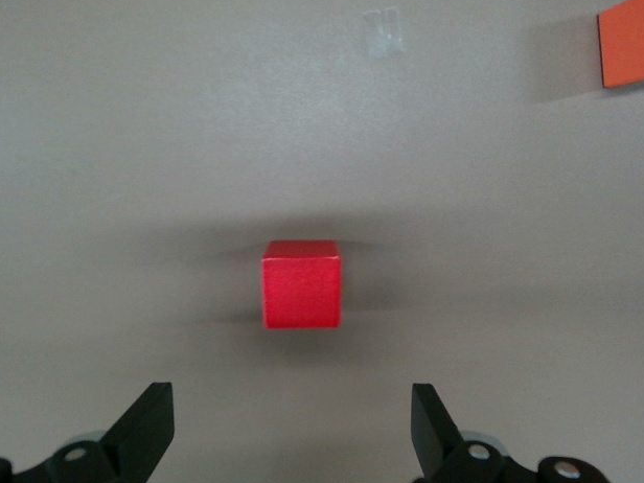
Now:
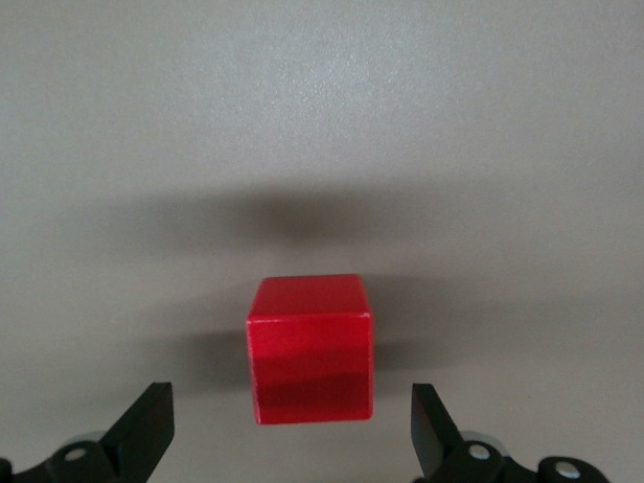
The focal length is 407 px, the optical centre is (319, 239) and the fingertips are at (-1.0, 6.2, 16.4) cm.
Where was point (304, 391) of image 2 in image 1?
[296, 305]
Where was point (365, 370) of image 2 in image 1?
[336, 293]
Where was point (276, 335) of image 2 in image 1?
[280, 267]
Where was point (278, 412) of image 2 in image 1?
[279, 319]
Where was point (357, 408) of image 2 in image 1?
[330, 318]
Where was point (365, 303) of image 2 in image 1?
[337, 251]
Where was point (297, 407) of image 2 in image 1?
[291, 316]
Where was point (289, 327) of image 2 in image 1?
[288, 263]
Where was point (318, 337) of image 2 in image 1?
[306, 271]
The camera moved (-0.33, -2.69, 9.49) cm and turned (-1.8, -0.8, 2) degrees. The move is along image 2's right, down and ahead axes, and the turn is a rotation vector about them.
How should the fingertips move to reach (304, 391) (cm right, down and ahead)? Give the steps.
Match in image 1: (296, 305)
Lens distortion: small
Without the rotation = (296, 305) rotated by (1.8, 0.8, -2) degrees = (304, 293)
Parallax in y = 293 − 391 = -98 px
Pixels from centre = 293 − 239 = 54 px
Depth = (focal length × move down − pixels from centre × move ahead) / parallax = (407 × (-2.69) − 54 × 9.49) / (-98) = (-1094.83 − 512.46) / (-98) = -1607.29 / (-98) = 16.4 cm
Right of the camera = (x − centre x) × depth / focal length = (304 − 319) × 16.4 / 407 = -0.6 cm
Down from the camera = (y − centre y) × depth / focal length = (391 − 239) × 16.4 / 407 = 6.1 cm
Offset = (right, down, depth) − fingertips = (-0.6, 6.1, 16.4) − (-1.0, 6.2, 16.4) = (0.4, -0.1, 0.0) cm
If I closed now, would that point be between the fingertips? yes
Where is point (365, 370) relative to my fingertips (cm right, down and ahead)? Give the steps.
Match in image 1: (336, 293)
Lens distortion: small
Without the rotation = (336, 293) rotated by (1.8, 0.8, -2) degrees = (343, 279)
Parallax in y = 279 − 370 = -91 px
Pixels from centre = 279 − 239 = 40 px
Depth = (focal length × move down − pixels from centre × move ahead) / parallax = (407 × (-2.69) − 40 × 9.49) / (-91) = (-1094.83 − 379.6) / (-91) = -1474.43 / (-91) = 16.2 cm
Right of the camera = (x − centre x) × depth / focal length = (365 − 319) × 16.2 / 407 = 1.8 cm
Down from the camera = (y − centre y) × depth / focal length = (370 − 239) × 16.2 / 407 = 5.2 cm
Offset = (right, down, depth) − fingertips = (1.8, 5.2, 16.2) − (-1.0, 6.2, 16.4) = (2.8, -1.0, -0.2) cm
If I closed now, would that point be between the fingertips? maybe
